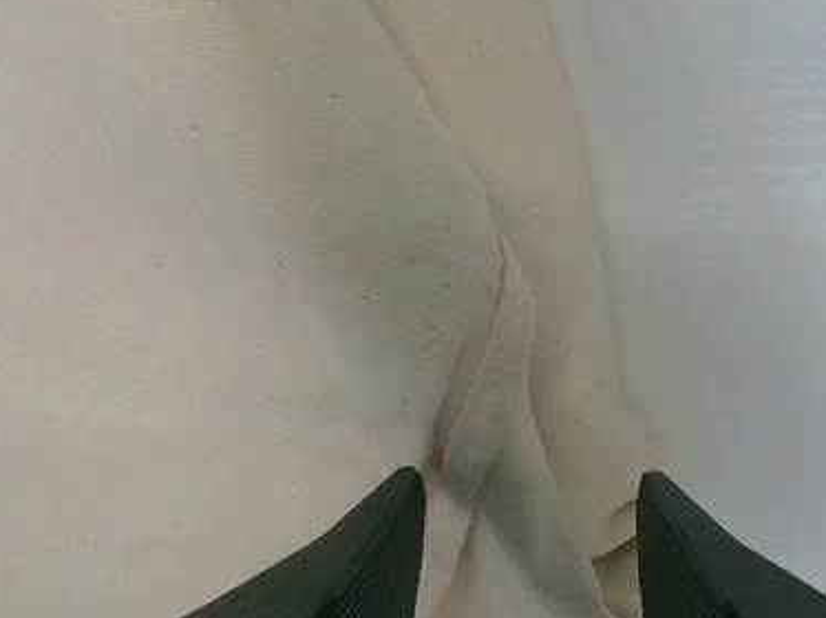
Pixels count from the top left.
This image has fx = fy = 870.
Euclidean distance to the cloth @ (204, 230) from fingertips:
11.2 centimeters
